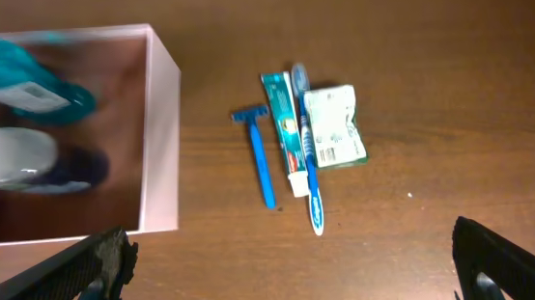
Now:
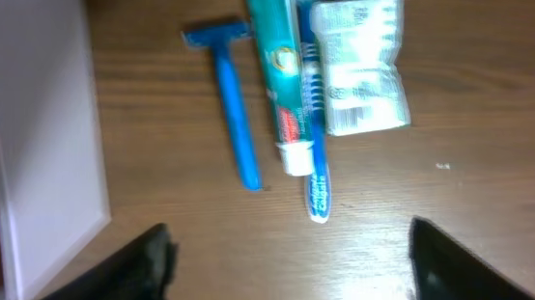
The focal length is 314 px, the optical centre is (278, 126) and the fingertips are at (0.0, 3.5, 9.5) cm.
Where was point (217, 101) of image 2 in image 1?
[250, 152]
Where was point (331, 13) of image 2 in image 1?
[313, 97]
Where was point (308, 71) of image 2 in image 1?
[303, 131]
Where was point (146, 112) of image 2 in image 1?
[206, 160]
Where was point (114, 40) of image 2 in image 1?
[191, 120]
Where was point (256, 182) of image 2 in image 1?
[272, 203]
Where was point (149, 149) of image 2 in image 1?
[206, 182]
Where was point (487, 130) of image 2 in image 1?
[436, 168]
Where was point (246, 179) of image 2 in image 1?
[266, 201]
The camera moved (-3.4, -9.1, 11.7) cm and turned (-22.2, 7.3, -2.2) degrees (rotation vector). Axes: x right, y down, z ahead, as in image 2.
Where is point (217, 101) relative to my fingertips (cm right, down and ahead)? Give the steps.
In image 1: (250, 152)
Lens distortion: small
Without the rotation = (250, 152) rotated by (22.2, -7.3, 2.2) degrees = (208, 24)
Disparity in y = 24 - 101 = -77 px
Pixels from centre = 24 - 126 = -102 px
Depth = (focal length · move down - pixels from centre · move ahead) / disparity = (314 · (-9.1) - (-102) · 11.7) / (-77) = (-2857.4 - (-1193.4)) / (-77) = -1664 / (-77) = 21.6 cm
Right of the camera = (x - centre x) · depth / focal length = (217 - 278) · 21.6 / 314 = -4.2 cm
Down from the camera = (y - centre y) · depth / focal length = (101 - 126) · 21.6 / 314 = -1.7 cm
From the fingertips = (right, down, depth) - fingertips = (-4.2, -1.7, 21.6) - (0.0, 3.5, 9.5) = (-4.2, -5.2, 12.1) cm
If I closed now, would that point be between the fingertips? no
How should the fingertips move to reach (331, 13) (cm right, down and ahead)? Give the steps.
In image 1: (313, 97)
Lens distortion: small
Without the rotation = (313, 97) rotated by (22.2, -7.3, 2.2) degrees = (278, -36)
Disparity in x = 278 - 331 = -53 px
Pixels from centre = 278 - 278 = 0 px
Depth = (focal length · move right - pixels from centre · move ahead) / disparity = (314 · (-3.4) - 0 · 11.7) / (-53) = (-1067.6 - 0) / (-53) = -1067.6 / (-53) = 20.1 cm
Right of the camera = (x - centre x) · depth / focal length = (331 - 278) · 20.1 / 314 = 3.4 cm
Down from the camera = (y - centre y) · depth / focal length = (13 - 126) · 20.1 / 314 = -7.2 cm
From the fingertips = (right, down, depth) - fingertips = (3.4, -7.2, 20.1) - (0.0, 3.5, 9.5) = (3.4, -10.7, 10.6) cm
If I closed now, would that point be between the fingertips? no
